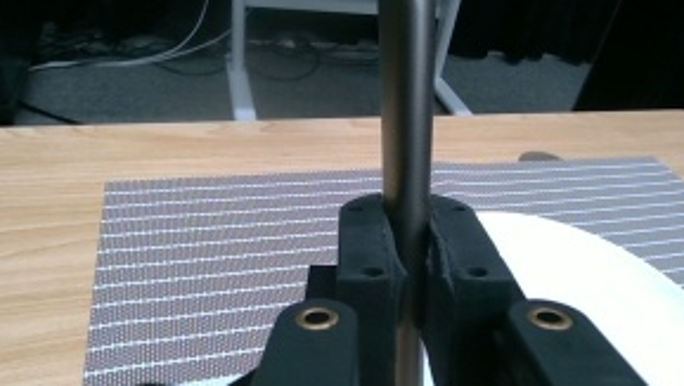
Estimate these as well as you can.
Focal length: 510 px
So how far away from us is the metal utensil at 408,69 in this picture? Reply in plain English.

The metal utensil at 408,69 sits 3.4 in from the camera.

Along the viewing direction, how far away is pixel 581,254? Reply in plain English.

Seen from the camera, pixel 581,254 lies at a depth of 12.4 in.

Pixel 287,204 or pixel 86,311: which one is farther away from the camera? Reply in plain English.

Ranking pixel 287,204 and pixel 86,311 by depth, the farther comes out as pixel 287,204.

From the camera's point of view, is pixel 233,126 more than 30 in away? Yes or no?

no

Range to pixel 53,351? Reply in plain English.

Relative to the camera, pixel 53,351 sits at a depth of 9.1 in.

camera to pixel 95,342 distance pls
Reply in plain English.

The estimated depth of pixel 95,342 from the camera is 9.4 in.

